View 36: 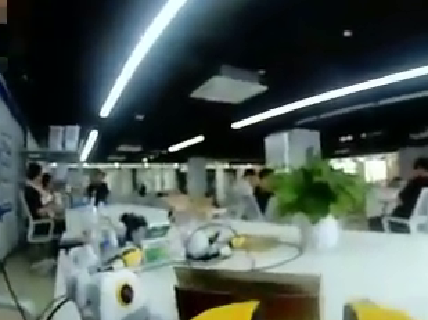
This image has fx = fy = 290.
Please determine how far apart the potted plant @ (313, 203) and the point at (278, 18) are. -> 2.61 m
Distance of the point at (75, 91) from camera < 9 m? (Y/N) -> Y
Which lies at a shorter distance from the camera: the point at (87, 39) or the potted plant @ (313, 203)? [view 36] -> The potted plant @ (313, 203)
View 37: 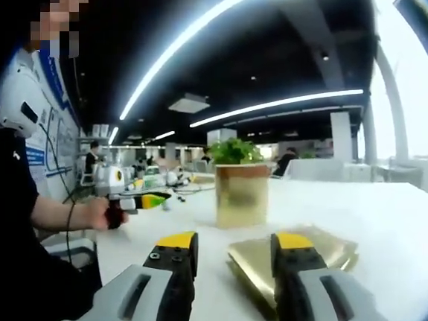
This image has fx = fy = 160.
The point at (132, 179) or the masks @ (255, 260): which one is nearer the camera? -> The masks @ (255, 260)
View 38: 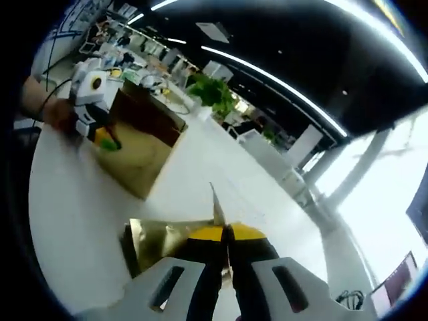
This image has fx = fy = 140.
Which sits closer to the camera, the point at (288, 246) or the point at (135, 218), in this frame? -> The point at (135, 218)
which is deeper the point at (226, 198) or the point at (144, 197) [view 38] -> The point at (226, 198)
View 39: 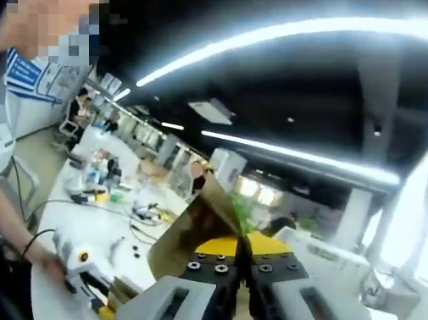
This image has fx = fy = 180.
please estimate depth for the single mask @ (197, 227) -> 0.13 m
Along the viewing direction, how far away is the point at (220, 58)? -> 2.58 m
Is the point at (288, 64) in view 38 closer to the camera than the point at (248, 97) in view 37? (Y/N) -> Y
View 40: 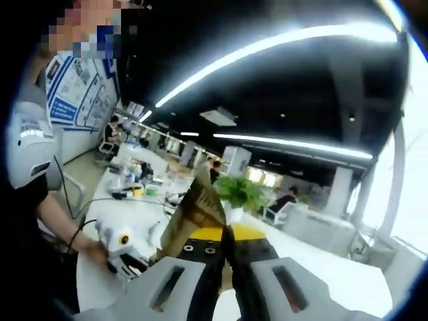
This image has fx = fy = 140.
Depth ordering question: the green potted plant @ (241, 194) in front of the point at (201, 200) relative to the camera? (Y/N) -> N
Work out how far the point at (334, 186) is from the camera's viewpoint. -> 3.91 m
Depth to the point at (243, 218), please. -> 1.08 m
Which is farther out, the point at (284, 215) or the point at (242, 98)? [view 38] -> The point at (242, 98)
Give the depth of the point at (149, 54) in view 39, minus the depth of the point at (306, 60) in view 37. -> 1.00 m
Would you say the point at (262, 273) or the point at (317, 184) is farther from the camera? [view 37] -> The point at (317, 184)
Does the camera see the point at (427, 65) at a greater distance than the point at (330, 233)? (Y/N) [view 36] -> Y
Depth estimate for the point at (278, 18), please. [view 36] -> 2.87 m
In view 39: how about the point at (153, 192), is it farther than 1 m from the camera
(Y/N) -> Y
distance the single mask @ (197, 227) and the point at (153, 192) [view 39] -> 1.37 m
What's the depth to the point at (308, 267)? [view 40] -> 0.46 m
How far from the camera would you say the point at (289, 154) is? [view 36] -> 5.11 m
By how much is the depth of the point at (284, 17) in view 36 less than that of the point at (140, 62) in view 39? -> 0.77 m
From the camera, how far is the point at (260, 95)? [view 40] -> 2.74 m
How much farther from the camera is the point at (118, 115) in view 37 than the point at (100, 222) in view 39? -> 3.98 m
